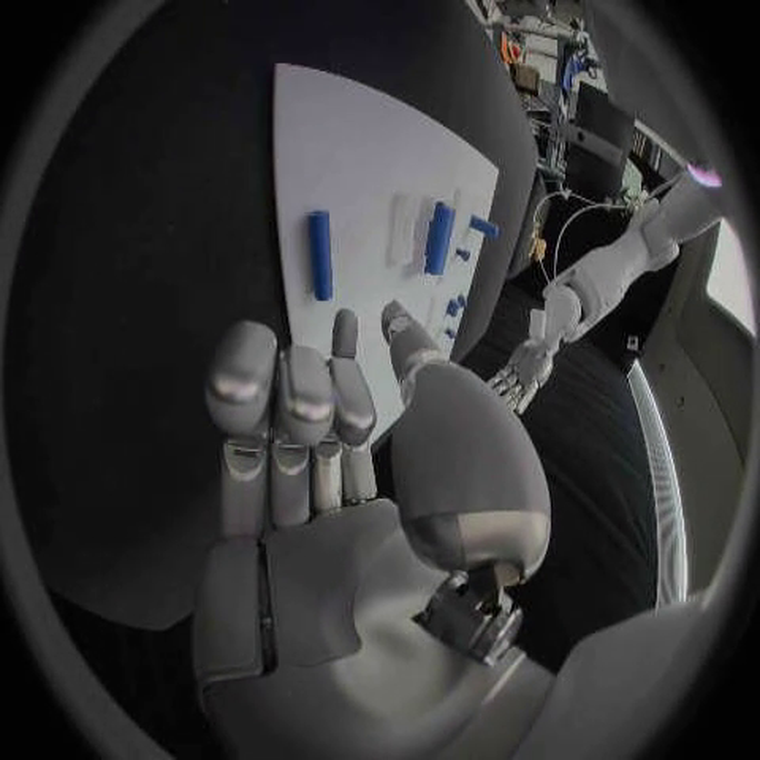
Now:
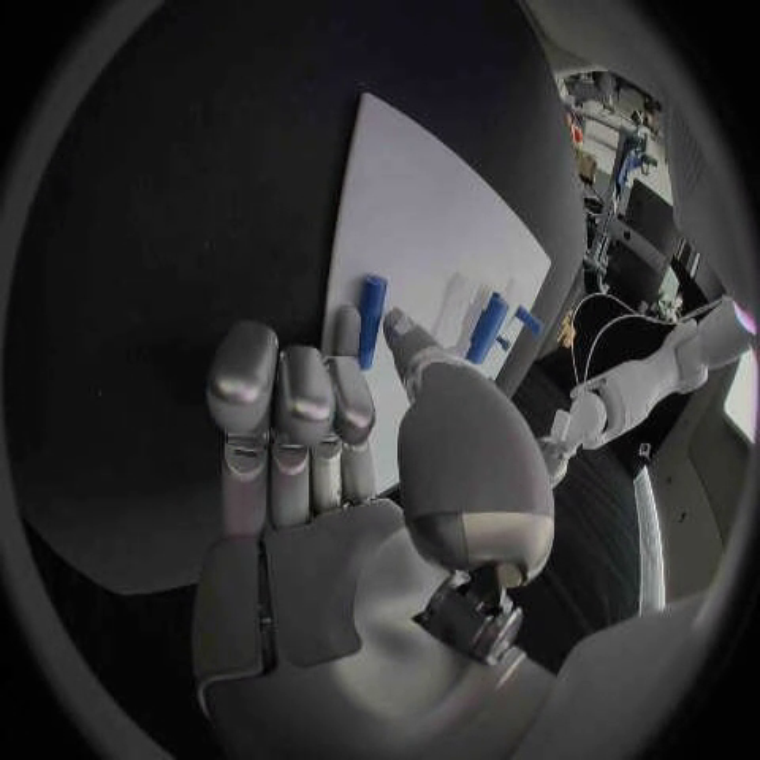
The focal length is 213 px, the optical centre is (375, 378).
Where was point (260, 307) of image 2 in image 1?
[223, 271]
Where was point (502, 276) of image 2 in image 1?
[447, 189]
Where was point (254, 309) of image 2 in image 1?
[218, 274]
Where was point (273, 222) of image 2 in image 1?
[220, 194]
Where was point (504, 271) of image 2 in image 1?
[449, 185]
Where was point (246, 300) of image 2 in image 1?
[210, 268]
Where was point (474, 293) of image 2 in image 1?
[418, 207]
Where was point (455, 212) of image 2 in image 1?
[382, 140]
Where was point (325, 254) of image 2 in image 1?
[270, 207]
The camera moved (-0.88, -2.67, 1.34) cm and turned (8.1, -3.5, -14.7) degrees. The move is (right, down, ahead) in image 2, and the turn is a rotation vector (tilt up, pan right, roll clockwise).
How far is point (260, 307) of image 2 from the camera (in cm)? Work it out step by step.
Match in image 1: (223, 271)
Lens distortion: too large to triangulate
Depth by eye ~ 10.2 cm
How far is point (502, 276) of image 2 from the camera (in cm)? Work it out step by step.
Match in image 1: (447, 189)
Lens distortion: too large to triangulate
Depth by eye ~ 21.1 cm
